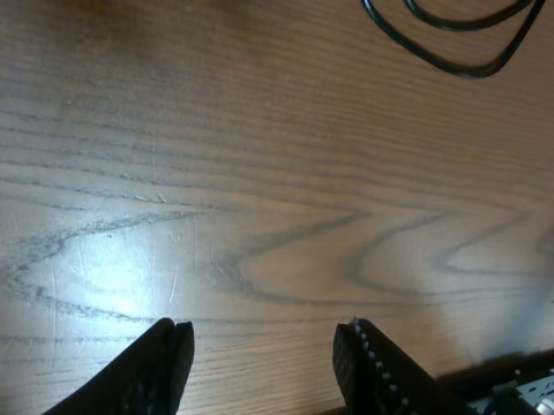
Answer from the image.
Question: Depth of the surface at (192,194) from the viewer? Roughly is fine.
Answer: 20 centimeters

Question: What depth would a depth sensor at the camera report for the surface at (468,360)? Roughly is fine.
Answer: 42 centimeters

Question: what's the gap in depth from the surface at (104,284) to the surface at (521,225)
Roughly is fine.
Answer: 15 centimeters

